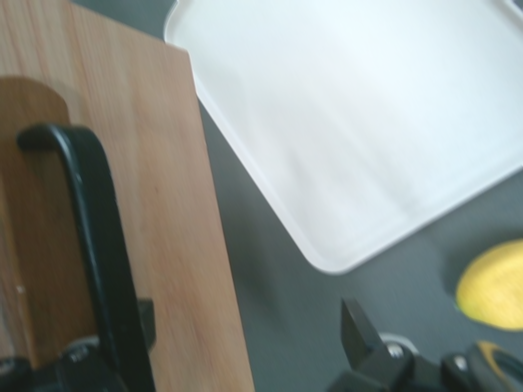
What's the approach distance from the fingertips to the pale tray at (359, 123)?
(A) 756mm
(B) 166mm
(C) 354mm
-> B
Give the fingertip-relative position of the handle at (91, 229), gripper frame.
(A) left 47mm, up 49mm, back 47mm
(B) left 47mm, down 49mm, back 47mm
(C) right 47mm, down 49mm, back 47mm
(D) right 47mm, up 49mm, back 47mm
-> A
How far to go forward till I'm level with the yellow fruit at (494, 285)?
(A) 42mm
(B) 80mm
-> B
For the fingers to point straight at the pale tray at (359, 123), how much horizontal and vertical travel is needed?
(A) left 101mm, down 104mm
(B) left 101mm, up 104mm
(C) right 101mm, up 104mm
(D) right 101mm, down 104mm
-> C
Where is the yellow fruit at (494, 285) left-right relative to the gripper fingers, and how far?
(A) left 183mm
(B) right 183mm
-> B
